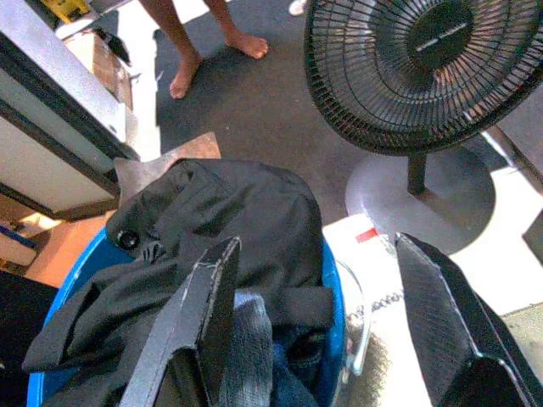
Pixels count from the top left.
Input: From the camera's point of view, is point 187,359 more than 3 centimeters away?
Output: yes
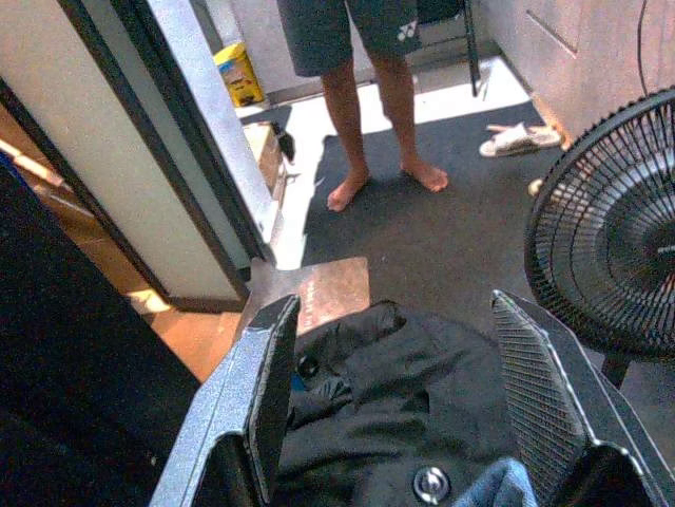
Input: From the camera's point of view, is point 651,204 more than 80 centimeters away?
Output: no
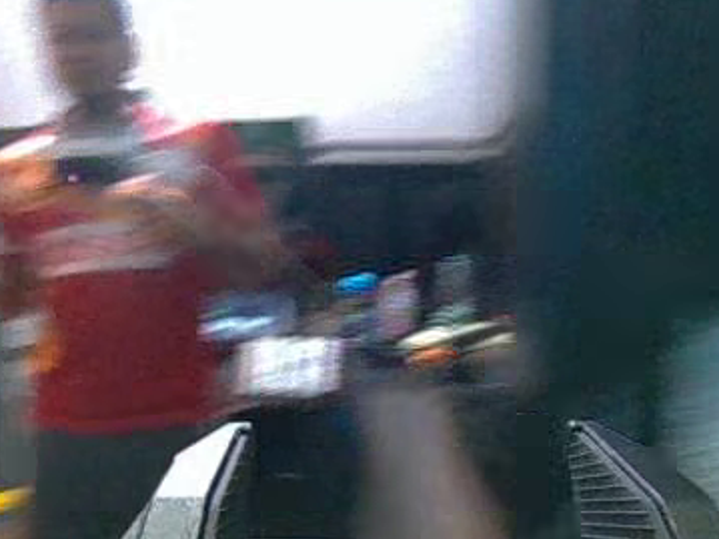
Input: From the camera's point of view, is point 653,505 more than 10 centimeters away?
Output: no
